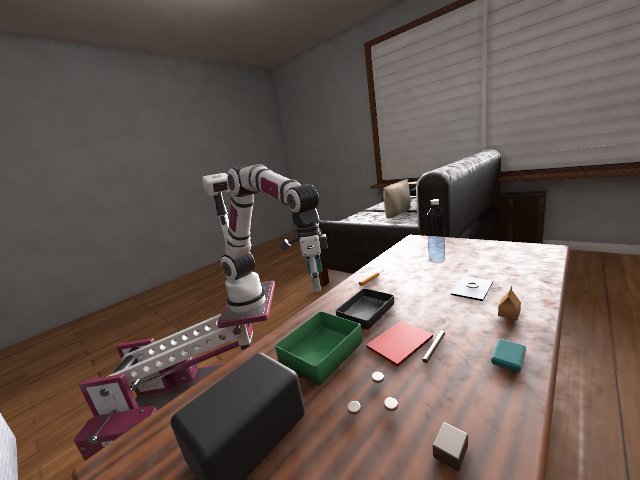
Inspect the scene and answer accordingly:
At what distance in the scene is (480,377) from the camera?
643mm

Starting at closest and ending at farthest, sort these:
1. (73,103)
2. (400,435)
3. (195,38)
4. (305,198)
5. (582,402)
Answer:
(400,435) → (305,198) → (582,402) → (73,103) → (195,38)

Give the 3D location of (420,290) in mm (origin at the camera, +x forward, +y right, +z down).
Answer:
(1054, 378, 190)

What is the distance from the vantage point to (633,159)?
2.401 m

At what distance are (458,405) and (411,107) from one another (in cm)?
357.7

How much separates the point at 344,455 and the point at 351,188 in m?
4.168

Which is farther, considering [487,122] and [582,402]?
[487,122]

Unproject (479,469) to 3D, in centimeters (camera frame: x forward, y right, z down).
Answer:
(46.9, 26.7, 38.4)

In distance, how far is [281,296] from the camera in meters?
2.901

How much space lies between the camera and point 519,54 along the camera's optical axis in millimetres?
2661

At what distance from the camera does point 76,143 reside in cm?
304.2

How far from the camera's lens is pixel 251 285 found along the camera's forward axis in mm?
1216

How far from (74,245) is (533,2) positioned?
5138mm

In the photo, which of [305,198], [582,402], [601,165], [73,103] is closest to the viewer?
[305,198]

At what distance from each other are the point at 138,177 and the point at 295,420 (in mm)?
3834

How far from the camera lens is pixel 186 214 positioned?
3.966 meters

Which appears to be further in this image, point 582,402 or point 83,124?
point 83,124

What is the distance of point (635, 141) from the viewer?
7.749 ft

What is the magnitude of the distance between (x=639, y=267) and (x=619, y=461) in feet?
6.894

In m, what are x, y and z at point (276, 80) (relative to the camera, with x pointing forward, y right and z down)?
(4.794, -0.744, -2.730)

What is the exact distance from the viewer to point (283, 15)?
3104 millimetres

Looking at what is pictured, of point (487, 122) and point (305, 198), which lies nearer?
point (305, 198)

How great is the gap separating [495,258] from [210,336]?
1280mm
